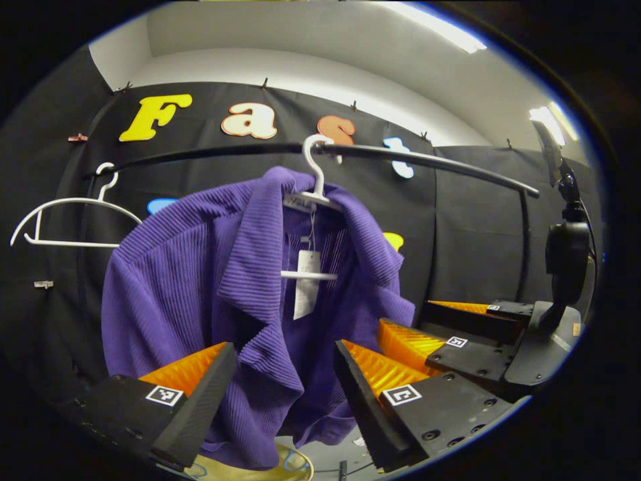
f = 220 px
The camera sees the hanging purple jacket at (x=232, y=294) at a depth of 136 millimeters.
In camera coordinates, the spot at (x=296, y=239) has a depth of 242 millimeters.
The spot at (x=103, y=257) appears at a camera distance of 430 millimeters.
